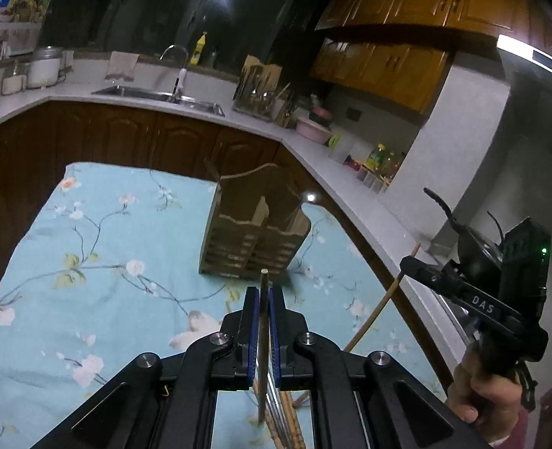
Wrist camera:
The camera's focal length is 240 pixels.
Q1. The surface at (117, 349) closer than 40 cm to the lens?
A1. Yes

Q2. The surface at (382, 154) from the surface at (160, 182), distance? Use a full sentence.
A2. The estimated distance from the surface at (160, 182) to the surface at (382, 154) is 1212 mm.

